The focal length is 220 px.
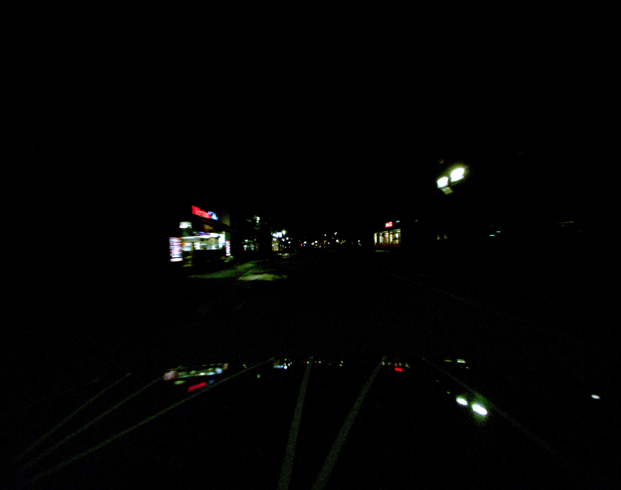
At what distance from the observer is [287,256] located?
24.9 metres

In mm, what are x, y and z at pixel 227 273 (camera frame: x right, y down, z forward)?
(-5378, 1651, 13917)

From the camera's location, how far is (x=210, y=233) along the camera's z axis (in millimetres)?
15700

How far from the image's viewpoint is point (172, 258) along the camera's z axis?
1112cm

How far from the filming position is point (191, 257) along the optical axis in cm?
1306

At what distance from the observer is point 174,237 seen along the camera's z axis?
37.6 ft

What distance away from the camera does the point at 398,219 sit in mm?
14995

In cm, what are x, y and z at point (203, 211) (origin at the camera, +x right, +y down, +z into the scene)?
(-724, -238, 1459)

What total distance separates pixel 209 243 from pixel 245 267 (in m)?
4.00

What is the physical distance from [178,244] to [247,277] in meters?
4.04

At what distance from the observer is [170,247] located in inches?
437

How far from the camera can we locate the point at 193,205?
13368mm

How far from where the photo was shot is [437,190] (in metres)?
22.8

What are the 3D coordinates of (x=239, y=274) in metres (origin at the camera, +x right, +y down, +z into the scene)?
(-4.38, 1.62, 13.18)
